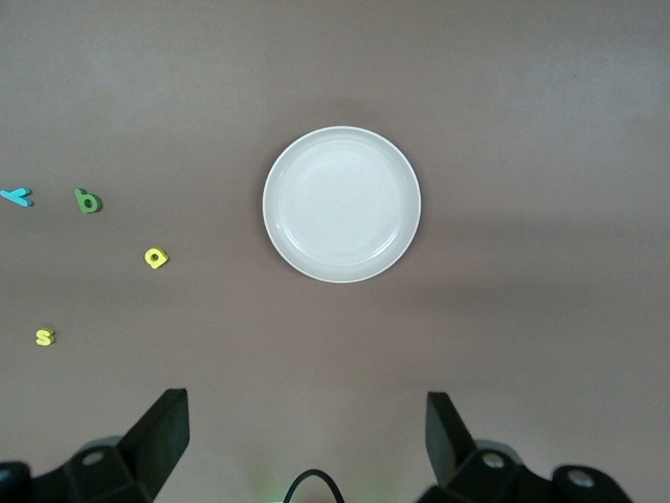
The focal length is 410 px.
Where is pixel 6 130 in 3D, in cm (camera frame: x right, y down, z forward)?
(-41.6, -15.4, 50.4)

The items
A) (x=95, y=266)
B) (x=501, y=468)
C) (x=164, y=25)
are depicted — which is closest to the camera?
(x=501, y=468)

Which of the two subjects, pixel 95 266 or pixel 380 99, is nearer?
pixel 380 99

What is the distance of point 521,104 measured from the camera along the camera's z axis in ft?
1.633

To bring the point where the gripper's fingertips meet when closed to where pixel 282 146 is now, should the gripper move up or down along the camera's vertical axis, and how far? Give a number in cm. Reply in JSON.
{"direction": "up", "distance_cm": 19.5}

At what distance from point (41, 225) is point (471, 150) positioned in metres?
0.576

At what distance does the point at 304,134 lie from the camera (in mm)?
508

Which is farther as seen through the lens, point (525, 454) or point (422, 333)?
point (525, 454)

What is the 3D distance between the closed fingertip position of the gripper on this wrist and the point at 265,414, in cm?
50.5

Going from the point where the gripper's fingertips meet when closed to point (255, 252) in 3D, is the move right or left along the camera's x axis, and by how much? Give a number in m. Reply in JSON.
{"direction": "left", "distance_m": 0.100}

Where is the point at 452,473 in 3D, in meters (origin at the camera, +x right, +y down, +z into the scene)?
(0.033, 0.063, 0.115)

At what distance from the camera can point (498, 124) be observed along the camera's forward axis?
1.654 ft

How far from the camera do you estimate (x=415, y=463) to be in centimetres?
64.7

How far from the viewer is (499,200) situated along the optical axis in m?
0.530

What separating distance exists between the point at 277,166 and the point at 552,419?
0.561m

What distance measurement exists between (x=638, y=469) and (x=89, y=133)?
952mm

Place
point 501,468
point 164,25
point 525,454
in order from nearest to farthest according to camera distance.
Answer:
point 501,468, point 164,25, point 525,454

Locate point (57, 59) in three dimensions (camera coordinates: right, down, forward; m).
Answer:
(-0.337, -0.233, 0.482)

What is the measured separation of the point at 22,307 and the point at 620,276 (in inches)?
33.24

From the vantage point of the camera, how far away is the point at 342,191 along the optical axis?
521mm

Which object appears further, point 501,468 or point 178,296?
point 178,296

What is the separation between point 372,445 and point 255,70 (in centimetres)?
56.7

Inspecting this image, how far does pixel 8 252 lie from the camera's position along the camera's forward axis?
0.548 m

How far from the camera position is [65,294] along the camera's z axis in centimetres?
56.6

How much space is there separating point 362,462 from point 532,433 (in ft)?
0.890

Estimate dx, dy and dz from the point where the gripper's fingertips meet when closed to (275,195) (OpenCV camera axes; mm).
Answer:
(-67, -133, 350)

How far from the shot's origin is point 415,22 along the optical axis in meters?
0.472
